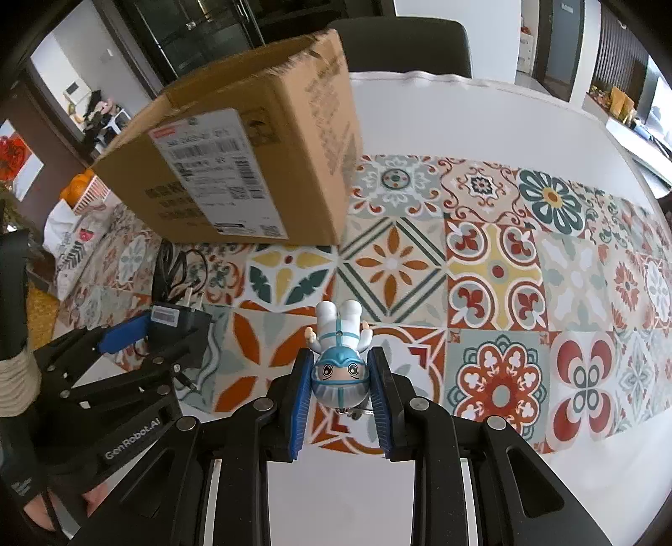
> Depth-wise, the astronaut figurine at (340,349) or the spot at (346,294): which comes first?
The astronaut figurine at (340,349)
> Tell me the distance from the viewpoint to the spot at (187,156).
13.2 centimetres
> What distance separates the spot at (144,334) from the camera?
16.0 centimetres
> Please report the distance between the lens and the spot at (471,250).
19.8 centimetres
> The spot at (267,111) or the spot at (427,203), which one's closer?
The spot at (267,111)
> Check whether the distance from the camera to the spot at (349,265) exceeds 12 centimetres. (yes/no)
Yes
